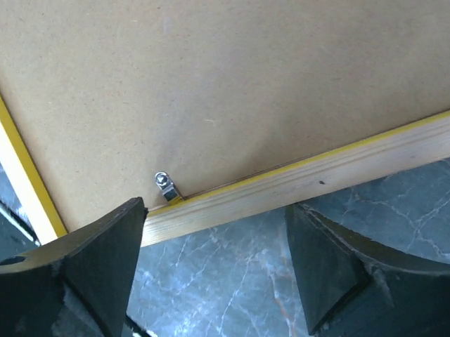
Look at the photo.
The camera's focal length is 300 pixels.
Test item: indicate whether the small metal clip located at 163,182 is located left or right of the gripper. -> Left.
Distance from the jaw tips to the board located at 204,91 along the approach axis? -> Approximately 4.5 centimetres.
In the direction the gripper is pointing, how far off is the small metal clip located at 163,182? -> Approximately 2.0 centimetres.
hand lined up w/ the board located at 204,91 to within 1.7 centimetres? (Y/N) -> N.
